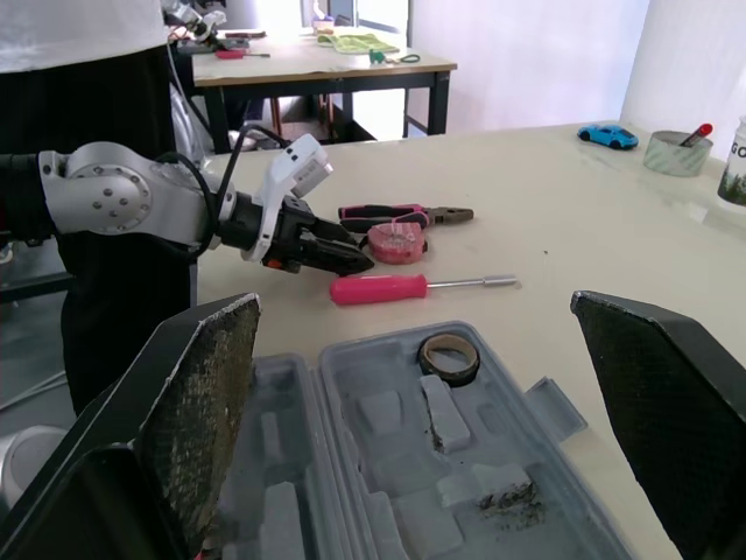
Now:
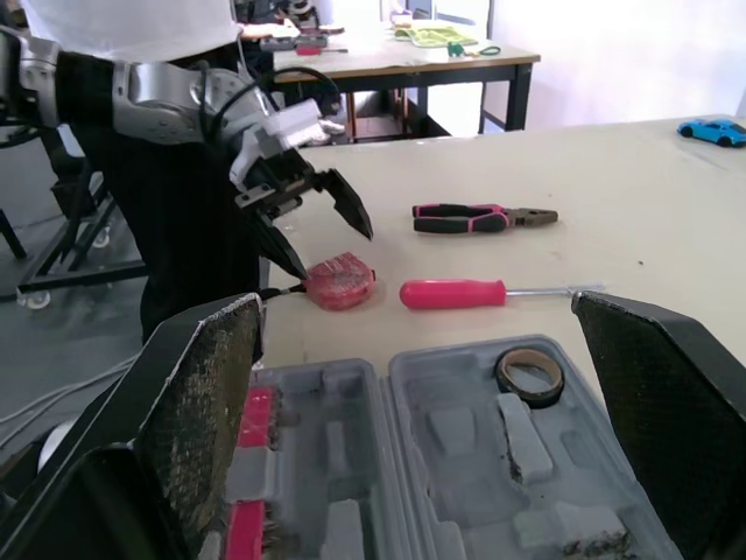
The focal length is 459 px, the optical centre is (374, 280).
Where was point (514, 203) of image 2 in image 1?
[434, 203]
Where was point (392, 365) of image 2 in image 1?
[322, 357]
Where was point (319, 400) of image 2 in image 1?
[253, 394]
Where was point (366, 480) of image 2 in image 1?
[301, 463]
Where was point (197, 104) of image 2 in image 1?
moved
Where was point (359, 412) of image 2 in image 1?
[292, 402]
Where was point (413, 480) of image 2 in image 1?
[344, 458]
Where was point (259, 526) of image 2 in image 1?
hidden
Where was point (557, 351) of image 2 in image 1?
[473, 335]
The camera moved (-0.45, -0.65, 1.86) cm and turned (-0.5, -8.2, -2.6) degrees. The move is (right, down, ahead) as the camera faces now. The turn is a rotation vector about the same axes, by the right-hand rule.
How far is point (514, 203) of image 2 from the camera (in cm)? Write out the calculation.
Same point in image 1: (434, 203)
Lens distortion: small
Corrected for the turn = (434, 203) rotated by (0.5, 8.2, 2.6) degrees = (506, 201)
Parallax in x = 506 − 514 = -8 px, too small to triangulate
Estimated depth ≈ 52.8 cm
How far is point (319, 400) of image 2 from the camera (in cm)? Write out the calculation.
Same point in image 1: (253, 394)
Lens distortion: small
Corrected for the turn = (253, 394) rotated by (0.5, 8.2, 2.6) degrees = (317, 383)
Parallax in y = 383 − 400 = -17 px
Pixels from centre = 383 − 280 = 103 px
Depth = (focal length × move down − pixels from centre × move ahead) / parallax = (459 × (-0.65) − 103 × 1.86) / (-17) = (-298.35 − 191.58) / (-17) = -489.93 / (-17) = 28.8 cm
